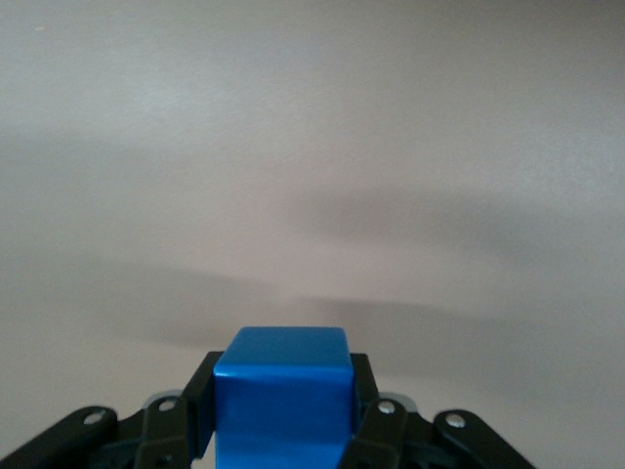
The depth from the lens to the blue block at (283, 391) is 13 cm.
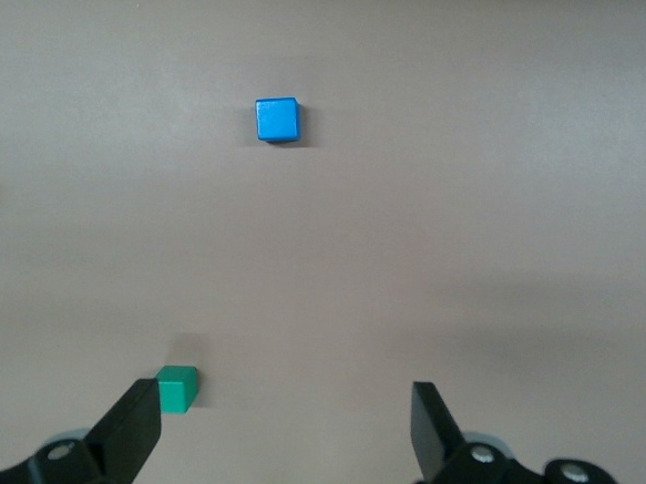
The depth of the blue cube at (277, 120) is 53 cm.
